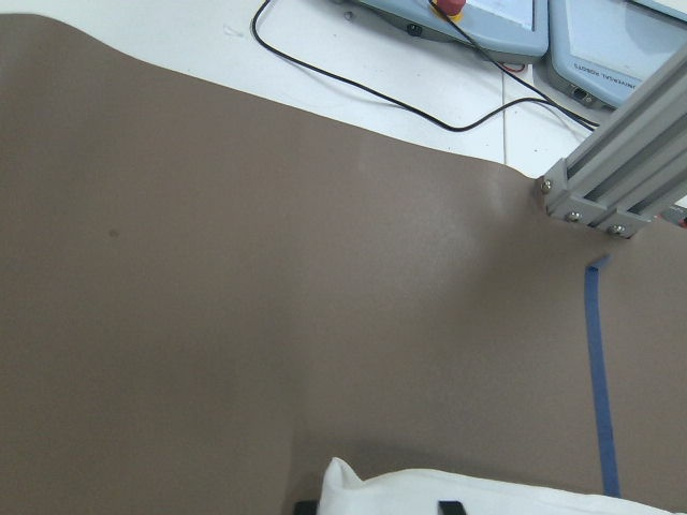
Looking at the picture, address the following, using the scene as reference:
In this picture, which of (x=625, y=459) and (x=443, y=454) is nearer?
(x=443, y=454)

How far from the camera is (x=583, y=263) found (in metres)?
0.321

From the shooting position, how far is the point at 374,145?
0.318 m

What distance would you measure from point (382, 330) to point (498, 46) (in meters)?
0.423

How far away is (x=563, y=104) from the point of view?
571mm

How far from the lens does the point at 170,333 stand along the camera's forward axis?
23.2cm

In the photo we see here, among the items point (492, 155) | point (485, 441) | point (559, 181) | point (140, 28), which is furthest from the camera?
point (492, 155)

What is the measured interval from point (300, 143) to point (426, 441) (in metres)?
0.183

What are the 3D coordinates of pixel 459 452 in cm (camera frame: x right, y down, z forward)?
(5.7, 9.4, 24.4)

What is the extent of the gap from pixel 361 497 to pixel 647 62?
0.650 meters

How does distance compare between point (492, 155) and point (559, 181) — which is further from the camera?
point (492, 155)

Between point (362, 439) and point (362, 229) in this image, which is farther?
point (362, 229)

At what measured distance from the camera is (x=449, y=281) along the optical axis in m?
0.287

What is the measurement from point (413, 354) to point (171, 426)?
122mm

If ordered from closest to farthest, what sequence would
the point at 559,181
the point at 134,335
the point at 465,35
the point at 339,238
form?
the point at 134,335
the point at 339,238
the point at 559,181
the point at 465,35

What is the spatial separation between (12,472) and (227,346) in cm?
9.5

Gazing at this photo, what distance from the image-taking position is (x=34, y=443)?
19.9cm

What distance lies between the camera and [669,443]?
0.278 meters

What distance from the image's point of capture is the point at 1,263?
22.6 cm

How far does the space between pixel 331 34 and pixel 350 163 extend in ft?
0.889

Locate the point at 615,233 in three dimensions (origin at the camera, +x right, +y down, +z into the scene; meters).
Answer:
(0.182, -0.018, 0.333)

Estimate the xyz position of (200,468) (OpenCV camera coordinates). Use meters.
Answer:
(-0.061, 0.088, 0.211)

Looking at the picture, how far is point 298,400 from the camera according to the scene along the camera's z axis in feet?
0.769
